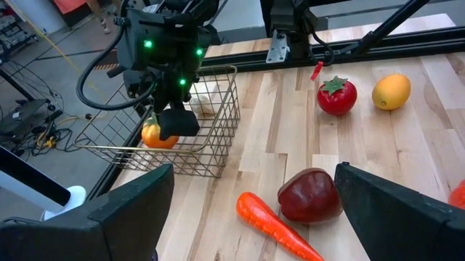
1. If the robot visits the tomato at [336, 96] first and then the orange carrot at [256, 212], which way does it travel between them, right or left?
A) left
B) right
A) left
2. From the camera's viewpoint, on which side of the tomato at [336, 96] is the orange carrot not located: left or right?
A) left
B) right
B) right
